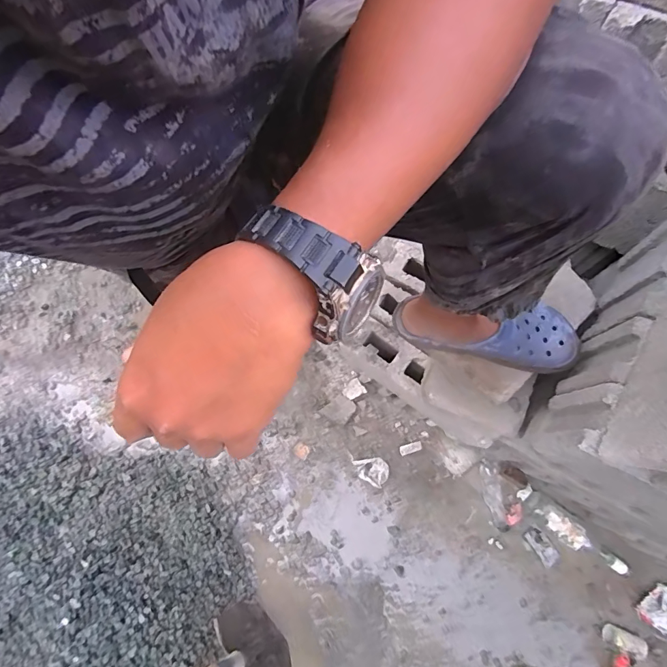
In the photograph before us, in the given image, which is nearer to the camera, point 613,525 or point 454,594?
point 613,525

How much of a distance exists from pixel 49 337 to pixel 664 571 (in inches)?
75.53

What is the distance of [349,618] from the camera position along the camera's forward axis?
1.135 meters

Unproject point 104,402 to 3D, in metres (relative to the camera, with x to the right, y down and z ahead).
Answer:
(-0.731, 0.222, 1.324)

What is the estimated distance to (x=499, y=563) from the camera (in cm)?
114.2

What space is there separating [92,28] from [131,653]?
1282 millimetres

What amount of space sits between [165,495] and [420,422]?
782 millimetres

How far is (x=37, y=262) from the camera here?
1.458 m

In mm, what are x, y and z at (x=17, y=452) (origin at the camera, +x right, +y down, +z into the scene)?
(-963, 364, 1263)

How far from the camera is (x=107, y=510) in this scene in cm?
116.6

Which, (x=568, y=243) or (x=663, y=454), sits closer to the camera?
(x=568, y=243)

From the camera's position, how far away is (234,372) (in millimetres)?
203

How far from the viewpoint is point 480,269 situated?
0.353 metres

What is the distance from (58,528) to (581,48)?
1.433 meters

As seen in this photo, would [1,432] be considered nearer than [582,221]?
No

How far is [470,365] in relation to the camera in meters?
0.713

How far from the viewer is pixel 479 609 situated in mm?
1130

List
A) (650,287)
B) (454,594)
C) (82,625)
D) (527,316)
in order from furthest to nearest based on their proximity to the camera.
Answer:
(454,594) → (82,625) → (527,316) → (650,287)

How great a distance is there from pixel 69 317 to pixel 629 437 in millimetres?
1548

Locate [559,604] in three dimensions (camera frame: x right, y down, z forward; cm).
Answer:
(59.9, 72.1, 109.9)

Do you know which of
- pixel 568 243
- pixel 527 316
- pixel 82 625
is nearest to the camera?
pixel 568 243

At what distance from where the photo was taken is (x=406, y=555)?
3.834 ft

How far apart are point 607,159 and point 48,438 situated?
155.7cm
